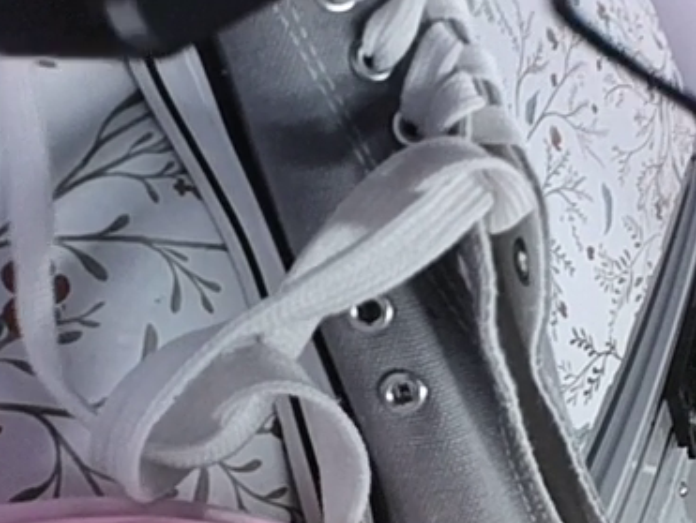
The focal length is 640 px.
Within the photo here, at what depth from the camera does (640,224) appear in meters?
0.346

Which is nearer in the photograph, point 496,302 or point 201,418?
point 201,418

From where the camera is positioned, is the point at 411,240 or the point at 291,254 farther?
the point at 291,254

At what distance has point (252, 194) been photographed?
0.131 m

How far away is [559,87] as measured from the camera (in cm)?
29.1

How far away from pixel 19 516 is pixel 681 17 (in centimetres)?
58.4

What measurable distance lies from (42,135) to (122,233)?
0.027 meters

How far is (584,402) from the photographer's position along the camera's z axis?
0.875 ft

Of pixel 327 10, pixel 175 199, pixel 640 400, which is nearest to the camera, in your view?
pixel 327 10

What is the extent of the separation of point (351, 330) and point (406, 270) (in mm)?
32

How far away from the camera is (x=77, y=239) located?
0.399ft

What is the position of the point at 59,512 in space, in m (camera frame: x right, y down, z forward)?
(-0.054, 0.048, 0.106)

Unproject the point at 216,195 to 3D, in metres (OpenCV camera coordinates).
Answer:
(-0.030, -0.015, 0.143)

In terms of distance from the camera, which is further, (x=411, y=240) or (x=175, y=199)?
(x=175, y=199)

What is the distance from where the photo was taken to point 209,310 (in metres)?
0.142

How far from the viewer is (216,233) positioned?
146 mm

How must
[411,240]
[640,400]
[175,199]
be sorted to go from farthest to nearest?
[640,400], [175,199], [411,240]

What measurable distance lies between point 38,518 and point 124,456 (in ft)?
0.102

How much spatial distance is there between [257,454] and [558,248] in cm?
17.0

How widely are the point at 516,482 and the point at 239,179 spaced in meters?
0.085

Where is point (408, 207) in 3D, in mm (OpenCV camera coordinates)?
(9, -8, 95)

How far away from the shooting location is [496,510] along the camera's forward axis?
0.125m

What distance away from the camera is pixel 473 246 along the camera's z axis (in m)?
0.115
